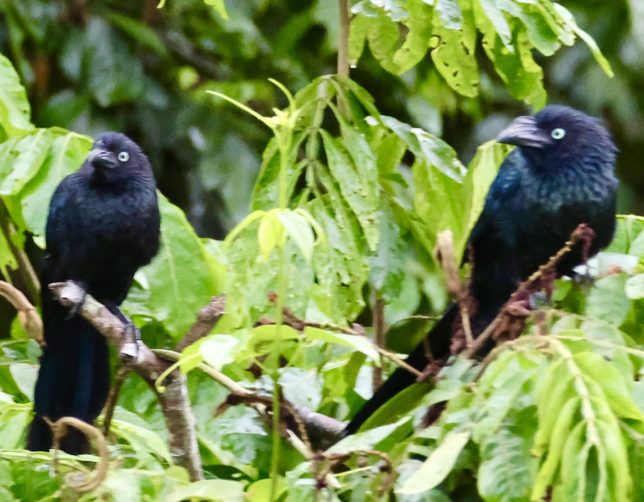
**Looking at this photo, what's the depth of the green leaf at <176, 275>? [metres] A rough figure will do. Just the number.**
1.3

**Which of the spot at <511, 217> and the bare branch at <147, 372> is at the greater distance from the camera?**
spot at <511, 217>

**the depth at the black bird at <527, 221>? [metres] A rough figure will do. Just the number.**
1.3

**does the camera sit more than 2 meters from the spot at <324, 97>
True or false?**
False.

**How far away does the spot at <365, 199> sit from the point where this was shot? [metres] A rough figure will do. Just the number.**
1.2

**Find the distance between the spot at <474, 341> and the camera. [metres] A rough figure will do. Just the number.**
1.1

**Work out how far the black bird at <527, 221> is from the green leaf at <176, 275>. [metres] A rough figure will do. Just the number.**
0.4

